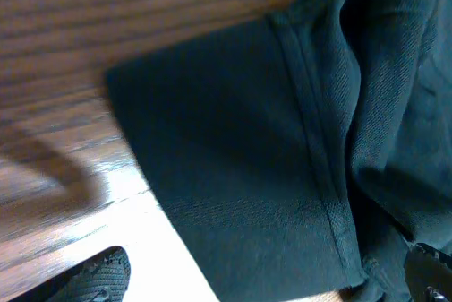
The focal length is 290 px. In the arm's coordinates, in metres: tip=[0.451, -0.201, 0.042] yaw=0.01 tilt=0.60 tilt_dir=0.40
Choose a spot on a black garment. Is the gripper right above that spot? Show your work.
Black garment: pixel (314, 121)
Where the gripper would land: (235, 231)
Offset right in the image ≈ 0.028 m
Offset up in the image ≈ 0.042 m
Image right, in the arm's axes = (cos(yaw), sin(yaw)) = (cos(0.01), sin(0.01)) = (1.000, 0.010)
Image up, in the arm's axes = (-sin(yaw), cos(yaw)) = (-0.010, 1.000)
Move = offset right × image right + offset up × image up = 0.028 × (1.000, 0.010) + 0.042 × (-0.010, 1.000) = (0.028, 0.042) m
Target = tip + move = (0.451, -0.201) + (0.028, 0.042) = (0.479, -0.159) m
Length of the move = √(0.028² + 0.042²) = 0.050 m
Lined up (within 0.02 m)? 0.050 ≥ 0.02, so no
